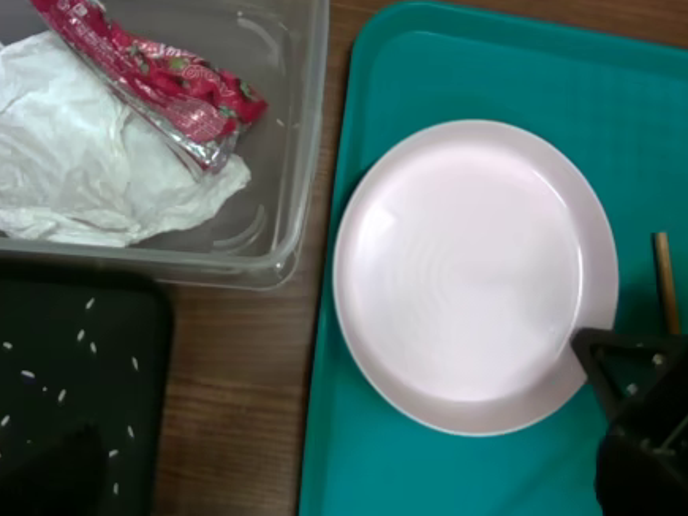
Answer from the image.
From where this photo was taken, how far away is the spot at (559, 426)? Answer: The spot at (559, 426) sits about 0.332 m away.
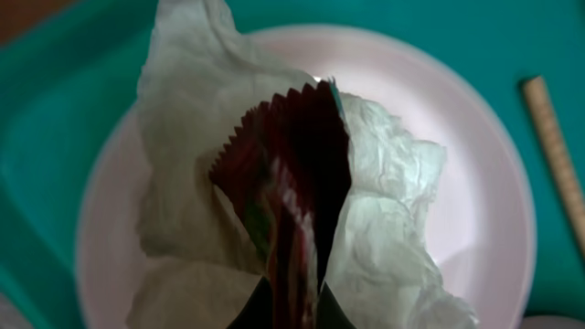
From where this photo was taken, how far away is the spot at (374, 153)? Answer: The spot at (374, 153) sits about 0.112 m away.
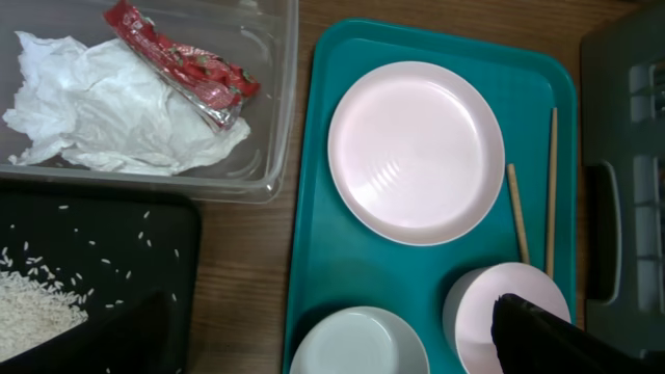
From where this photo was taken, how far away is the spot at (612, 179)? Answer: The spot at (612, 179) sits about 0.362 m away.
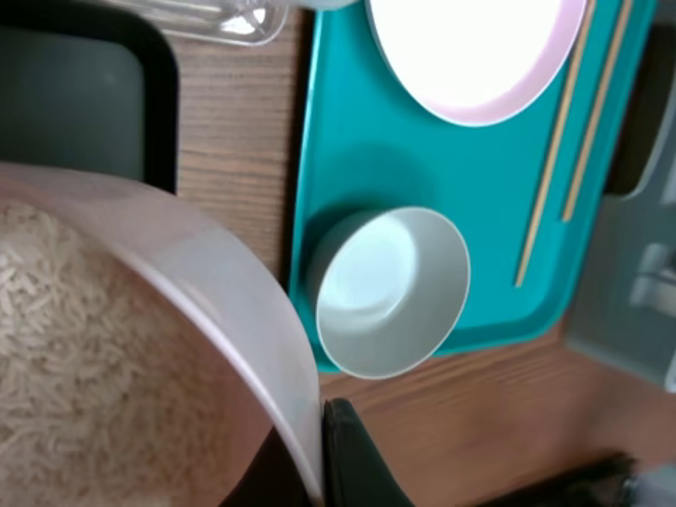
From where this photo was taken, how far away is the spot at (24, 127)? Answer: The spot at (24, 127) sits about 0.215 m away.
